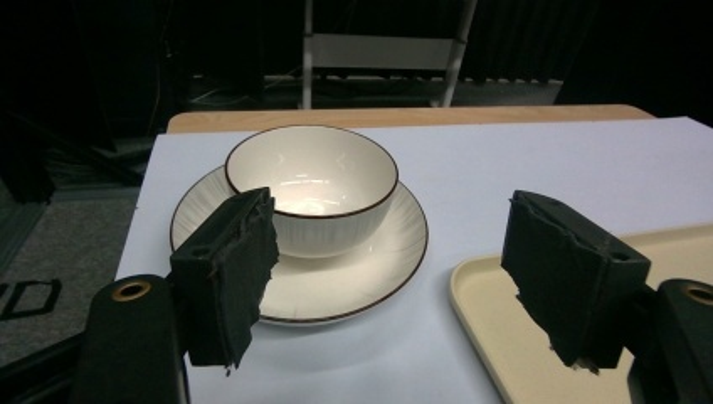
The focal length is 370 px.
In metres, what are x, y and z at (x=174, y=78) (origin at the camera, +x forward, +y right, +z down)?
(1.413, -0.711, -0.483)

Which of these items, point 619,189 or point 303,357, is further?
point 619,189

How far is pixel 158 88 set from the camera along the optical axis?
50.90 inches

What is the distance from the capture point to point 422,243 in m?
0.26

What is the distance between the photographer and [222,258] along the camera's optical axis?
0.227ft

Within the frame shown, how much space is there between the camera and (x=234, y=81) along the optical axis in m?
1.75

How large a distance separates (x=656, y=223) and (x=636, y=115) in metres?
0.39

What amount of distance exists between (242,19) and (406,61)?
775 millimetres

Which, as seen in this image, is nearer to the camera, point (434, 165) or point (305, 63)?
point (434, 165)

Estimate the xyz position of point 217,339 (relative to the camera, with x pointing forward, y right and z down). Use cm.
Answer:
(7.0, -2.7, 2.6)

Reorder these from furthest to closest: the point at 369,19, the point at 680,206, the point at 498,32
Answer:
1. the point at 498,32
2. the point at 369,19
3. the point at 680,206

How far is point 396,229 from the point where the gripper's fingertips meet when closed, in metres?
0.18

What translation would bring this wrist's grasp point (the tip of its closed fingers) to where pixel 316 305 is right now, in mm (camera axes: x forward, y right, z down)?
(122, -35, 64)

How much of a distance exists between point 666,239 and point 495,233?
16.0cm

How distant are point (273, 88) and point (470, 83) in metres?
1.28

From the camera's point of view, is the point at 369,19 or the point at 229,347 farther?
the point at 369,19

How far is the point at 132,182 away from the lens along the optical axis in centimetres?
124.9

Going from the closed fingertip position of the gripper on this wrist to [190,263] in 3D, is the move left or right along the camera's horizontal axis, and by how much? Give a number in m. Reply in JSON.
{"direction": "left", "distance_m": 0.040}

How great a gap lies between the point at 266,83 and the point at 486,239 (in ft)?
6.01

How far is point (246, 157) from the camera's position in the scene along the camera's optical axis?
0.880ft

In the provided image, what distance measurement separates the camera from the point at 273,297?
23.6 cm

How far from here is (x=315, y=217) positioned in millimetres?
203

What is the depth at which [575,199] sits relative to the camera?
377mm

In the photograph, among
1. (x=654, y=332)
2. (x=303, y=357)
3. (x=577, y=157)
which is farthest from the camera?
(x=577, y=157)

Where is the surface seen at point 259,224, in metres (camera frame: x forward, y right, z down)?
(0.087, -0.023, 0.005)

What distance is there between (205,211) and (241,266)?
222 millimetres

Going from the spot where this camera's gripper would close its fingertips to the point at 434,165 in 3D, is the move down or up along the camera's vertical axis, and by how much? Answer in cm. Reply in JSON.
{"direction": "up", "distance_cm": 4.2}
